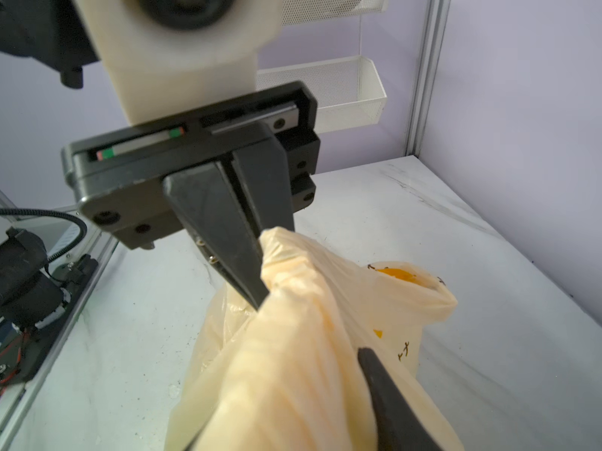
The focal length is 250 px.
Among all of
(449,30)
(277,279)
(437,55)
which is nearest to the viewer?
(277,279)

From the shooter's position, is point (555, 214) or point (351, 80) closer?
point (555, 214)

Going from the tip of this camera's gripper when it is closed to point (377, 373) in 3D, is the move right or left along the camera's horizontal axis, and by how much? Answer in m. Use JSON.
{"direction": "right", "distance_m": 0.019}

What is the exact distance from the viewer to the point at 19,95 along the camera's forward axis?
50.1 cm

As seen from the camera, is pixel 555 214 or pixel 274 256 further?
pixel 555 214

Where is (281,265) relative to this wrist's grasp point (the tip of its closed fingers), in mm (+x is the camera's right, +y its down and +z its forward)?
(-8, -36, -12)

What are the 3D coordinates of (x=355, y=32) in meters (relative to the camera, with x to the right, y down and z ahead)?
(0.110, -0.364, 0.495)

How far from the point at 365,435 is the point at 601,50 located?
456 mm

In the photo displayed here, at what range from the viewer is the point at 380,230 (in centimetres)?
46.9

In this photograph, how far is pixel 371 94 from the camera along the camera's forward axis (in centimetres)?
48.4

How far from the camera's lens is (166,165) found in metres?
0.093

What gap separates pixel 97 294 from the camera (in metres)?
0.437

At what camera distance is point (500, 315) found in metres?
0.331

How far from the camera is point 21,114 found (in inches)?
20.48

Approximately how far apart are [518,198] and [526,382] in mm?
266

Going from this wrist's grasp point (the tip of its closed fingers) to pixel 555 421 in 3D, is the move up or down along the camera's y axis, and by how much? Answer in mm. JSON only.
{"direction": "down", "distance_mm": 135}

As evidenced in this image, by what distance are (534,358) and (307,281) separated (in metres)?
0.369

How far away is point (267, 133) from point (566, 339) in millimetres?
422

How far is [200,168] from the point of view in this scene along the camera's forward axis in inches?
3.69

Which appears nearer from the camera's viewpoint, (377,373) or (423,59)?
(377,373)

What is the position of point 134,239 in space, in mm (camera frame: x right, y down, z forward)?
(-76, 6, 119)

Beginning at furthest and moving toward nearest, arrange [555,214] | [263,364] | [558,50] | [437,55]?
1. [437,55]
2. [555,214]
3. [558,50]
4. [263,364]

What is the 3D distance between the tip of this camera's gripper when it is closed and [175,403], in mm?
294

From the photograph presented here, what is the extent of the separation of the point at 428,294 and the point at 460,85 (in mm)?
522

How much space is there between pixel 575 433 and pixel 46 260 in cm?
65.3

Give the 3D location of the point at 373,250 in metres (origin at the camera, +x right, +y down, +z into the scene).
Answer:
(0.127, 0.039, 0.437)

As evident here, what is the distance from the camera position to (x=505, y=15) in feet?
1.220
